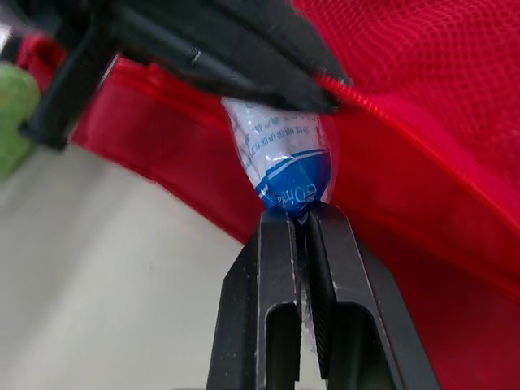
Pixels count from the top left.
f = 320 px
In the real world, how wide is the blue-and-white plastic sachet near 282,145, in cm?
About 2.6 cm.
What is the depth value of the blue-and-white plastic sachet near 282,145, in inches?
Roughly 3.4 in from the viewpoint.
